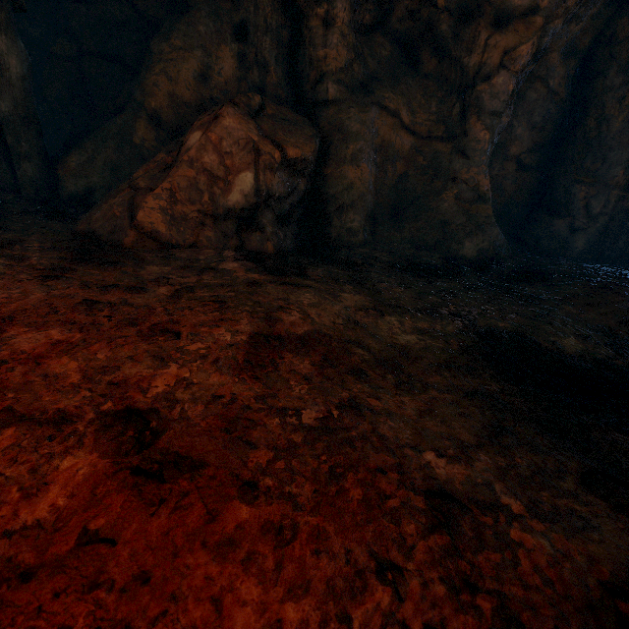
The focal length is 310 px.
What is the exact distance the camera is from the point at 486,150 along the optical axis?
416 cm

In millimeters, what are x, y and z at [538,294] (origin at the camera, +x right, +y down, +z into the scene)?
(2174, -196, 3059)

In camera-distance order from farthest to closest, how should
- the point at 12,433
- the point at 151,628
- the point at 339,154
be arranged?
the point at 339,154 → the point at 12,433 → the point at 151,628

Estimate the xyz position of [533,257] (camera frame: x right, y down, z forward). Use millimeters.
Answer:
(3354, -882, 4824)

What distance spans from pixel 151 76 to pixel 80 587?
4.70 meters

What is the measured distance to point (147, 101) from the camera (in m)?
3.62

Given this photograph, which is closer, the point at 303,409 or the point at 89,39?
the point at 303,409

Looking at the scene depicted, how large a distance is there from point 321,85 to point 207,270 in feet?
9.17

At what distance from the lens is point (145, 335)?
1.59 metres

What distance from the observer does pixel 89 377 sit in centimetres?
130

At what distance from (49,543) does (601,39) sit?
295 inches

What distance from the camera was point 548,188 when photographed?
5230 millimetres

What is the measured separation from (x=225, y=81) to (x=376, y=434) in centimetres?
460

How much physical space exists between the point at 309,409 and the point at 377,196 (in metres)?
3.69

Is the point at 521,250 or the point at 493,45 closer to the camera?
the point at 493,45

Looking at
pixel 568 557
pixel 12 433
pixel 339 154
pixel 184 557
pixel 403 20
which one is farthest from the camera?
pixel 403 20

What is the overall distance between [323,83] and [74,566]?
4.47 meters

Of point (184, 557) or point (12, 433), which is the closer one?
point (184, 557)

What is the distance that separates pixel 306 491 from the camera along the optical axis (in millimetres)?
982

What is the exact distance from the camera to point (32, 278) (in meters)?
2.08

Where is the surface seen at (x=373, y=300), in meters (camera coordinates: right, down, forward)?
(0.45, -0.11, 2.37)

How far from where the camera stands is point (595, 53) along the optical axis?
15.0 feet

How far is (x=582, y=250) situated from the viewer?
521 centimetres
